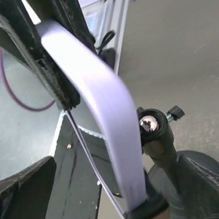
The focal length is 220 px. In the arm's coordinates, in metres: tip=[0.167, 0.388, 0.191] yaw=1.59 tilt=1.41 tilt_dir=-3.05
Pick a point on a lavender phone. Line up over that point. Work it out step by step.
Lavender phone: at (106, 102)
Going straight down, the gripper lands at: (173, 206)
Offset right in the image ≈ 0.036 m, ignoring height (the point only appears left of the landing spot because of the viewpoint)
Offset up in the image ≈ -0.018 m, ignoring height (the point only appears above the landing spot because of the viewpoint)
Image right, in the arm's axes = (cos(yaw), sin(yaw)) = (cos(1.59), sin(1.59)) = (-0.019, 1.000)
Image up, in the arm's axes = (-sin(yaw), cos(yaw)) = (-1.000, -0.019)
Move = offset right · image right + offset up · image up = 0.036 · (-0.019, 1.000) + (-0.018) · (-1.000, -0.019) = (0.017, 0.036) m
Goal = tip + move = (0.167, 0.388) + (0.017, 0.036) = (0.184, 0.424) m
Distance to move = √(0.017² + 0.036²) = 0.040 m
Lined up before the move (within 0.02 m)? 0.040 ≥ 0.02, so no
